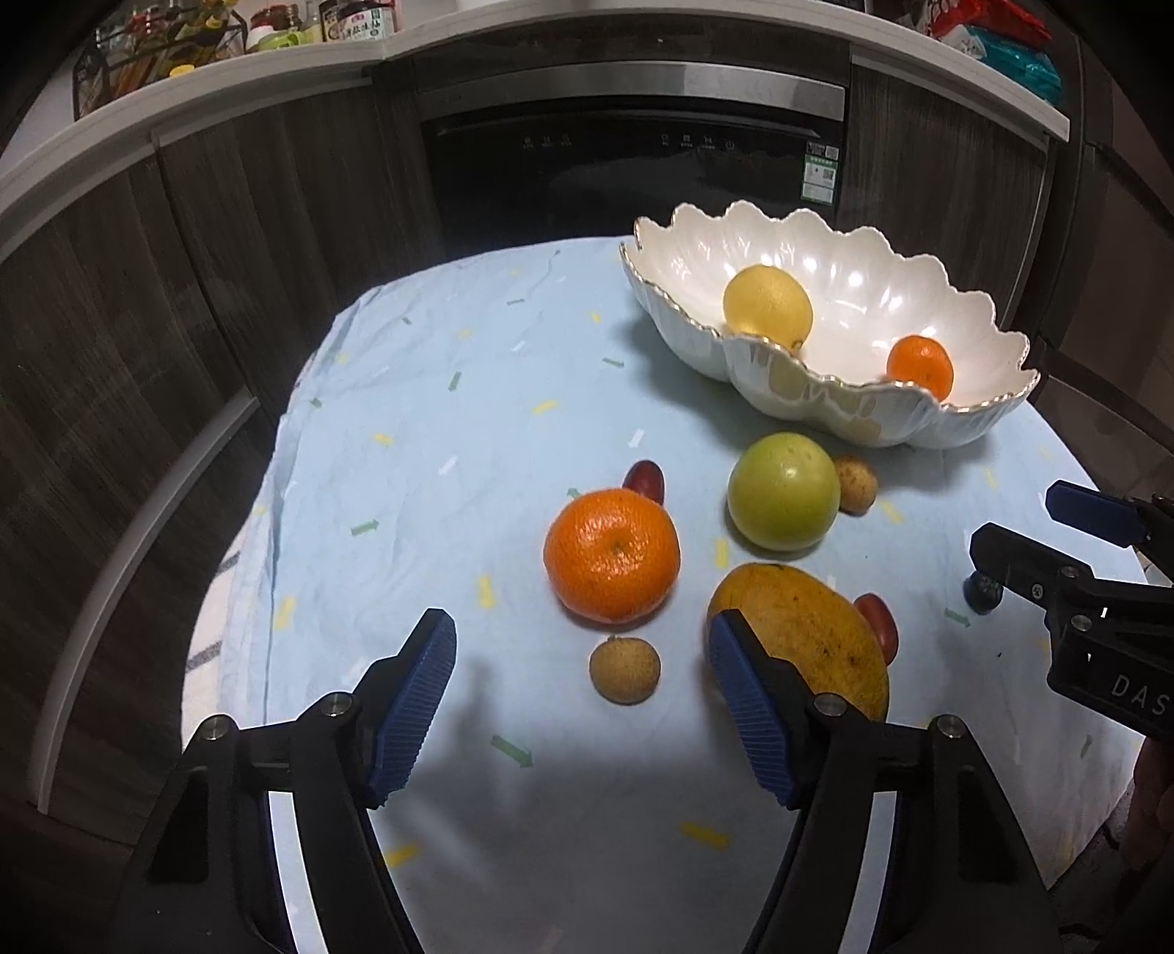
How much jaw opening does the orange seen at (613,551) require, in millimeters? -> 44 millimeters
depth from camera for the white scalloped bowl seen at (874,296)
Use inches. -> 11.4 inches
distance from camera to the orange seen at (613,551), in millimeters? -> 141 millimeters
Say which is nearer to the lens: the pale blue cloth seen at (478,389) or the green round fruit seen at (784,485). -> the green round fruit
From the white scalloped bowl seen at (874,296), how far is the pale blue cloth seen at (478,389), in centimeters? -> 32.5 centimeters
